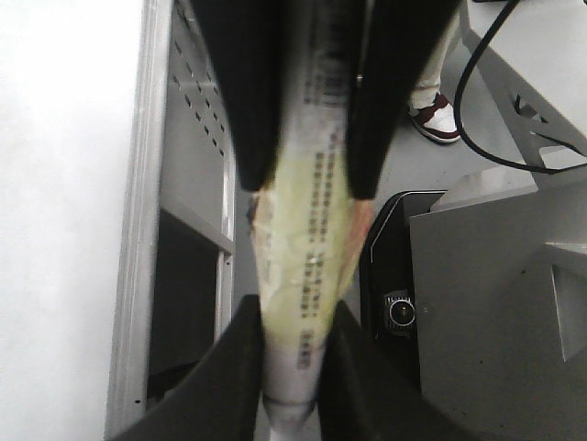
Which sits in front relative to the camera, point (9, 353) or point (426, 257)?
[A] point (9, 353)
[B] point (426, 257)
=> A
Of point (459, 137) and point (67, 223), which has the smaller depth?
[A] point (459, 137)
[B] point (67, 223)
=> B
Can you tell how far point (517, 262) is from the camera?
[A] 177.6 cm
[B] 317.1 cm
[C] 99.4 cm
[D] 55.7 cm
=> D
